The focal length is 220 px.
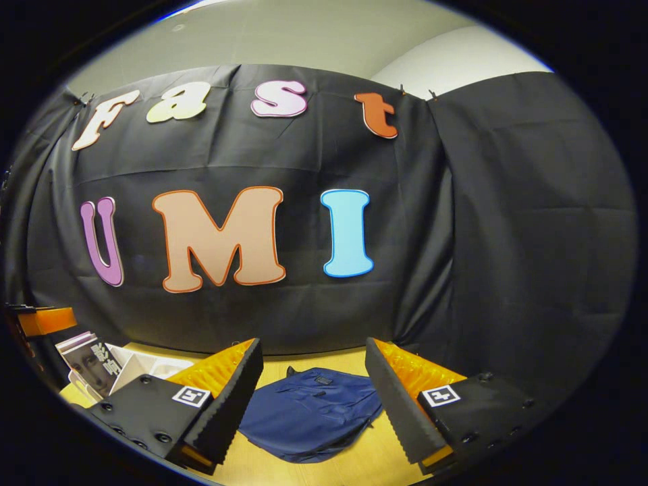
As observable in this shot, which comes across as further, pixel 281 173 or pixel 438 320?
pixel 438 320

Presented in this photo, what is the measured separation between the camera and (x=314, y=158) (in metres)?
0.620

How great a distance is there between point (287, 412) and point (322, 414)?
7.7 centimetres

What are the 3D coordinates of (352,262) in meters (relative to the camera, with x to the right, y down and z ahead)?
(0.088, 0.068, 0.671)

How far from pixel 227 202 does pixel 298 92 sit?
19.97 inches

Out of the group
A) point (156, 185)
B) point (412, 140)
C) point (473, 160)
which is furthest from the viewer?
point (412, 140)

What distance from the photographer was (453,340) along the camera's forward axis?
2.396 feet

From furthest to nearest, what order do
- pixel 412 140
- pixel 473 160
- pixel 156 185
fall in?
pixel 412 140, pixel 473 160, pixel 156 185

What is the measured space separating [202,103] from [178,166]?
0.916ft

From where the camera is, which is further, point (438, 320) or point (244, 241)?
point (438, 320)

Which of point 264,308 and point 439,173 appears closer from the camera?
point 264,308

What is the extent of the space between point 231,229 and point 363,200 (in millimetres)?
413

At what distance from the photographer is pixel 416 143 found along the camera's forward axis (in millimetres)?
715

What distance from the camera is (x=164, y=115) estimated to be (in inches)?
18.20

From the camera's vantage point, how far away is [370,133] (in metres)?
0.666

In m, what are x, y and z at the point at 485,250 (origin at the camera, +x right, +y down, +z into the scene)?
(0.582, 0.026, 0.622)

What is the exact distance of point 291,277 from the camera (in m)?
0.622

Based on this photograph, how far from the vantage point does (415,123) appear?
71.3cm

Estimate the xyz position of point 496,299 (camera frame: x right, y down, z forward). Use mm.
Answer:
(619, 220, 568)

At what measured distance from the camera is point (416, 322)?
28.62 inches

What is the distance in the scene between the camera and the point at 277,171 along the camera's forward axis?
0.589 m

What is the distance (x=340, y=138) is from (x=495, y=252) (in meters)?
0.689

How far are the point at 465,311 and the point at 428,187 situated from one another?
0.571 m
